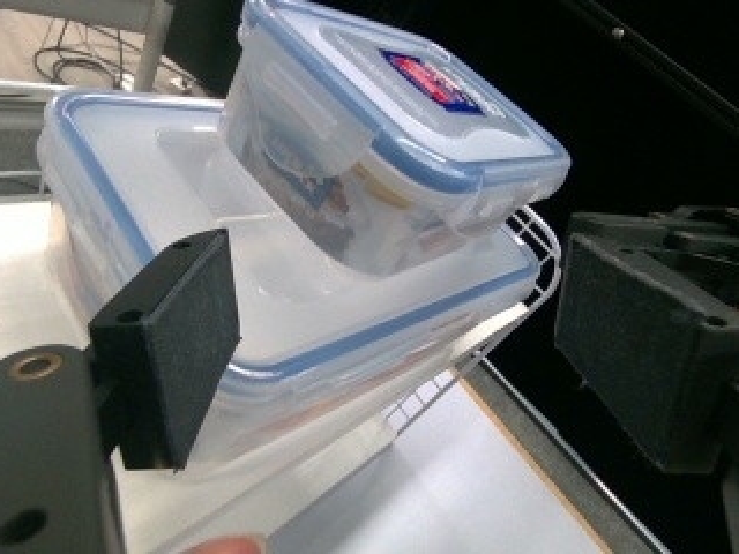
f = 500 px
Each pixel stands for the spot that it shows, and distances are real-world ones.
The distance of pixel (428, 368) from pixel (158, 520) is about 0.145 metres.
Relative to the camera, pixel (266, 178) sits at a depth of 0.160 metres.
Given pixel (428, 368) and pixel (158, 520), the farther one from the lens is pixel (428, 368).
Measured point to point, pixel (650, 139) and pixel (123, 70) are 1.752 metres apart.
